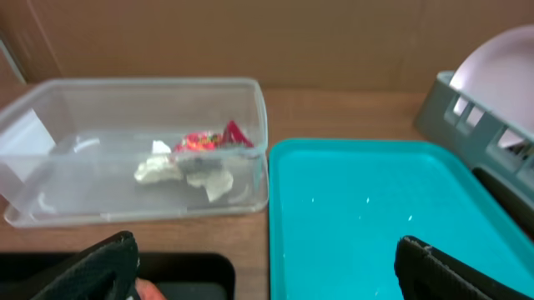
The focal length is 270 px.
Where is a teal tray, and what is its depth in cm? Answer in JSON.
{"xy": [364, 192], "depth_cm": 38.4}
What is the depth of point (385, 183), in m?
0.400
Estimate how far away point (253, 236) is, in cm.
32.5
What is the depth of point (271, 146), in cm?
46.5
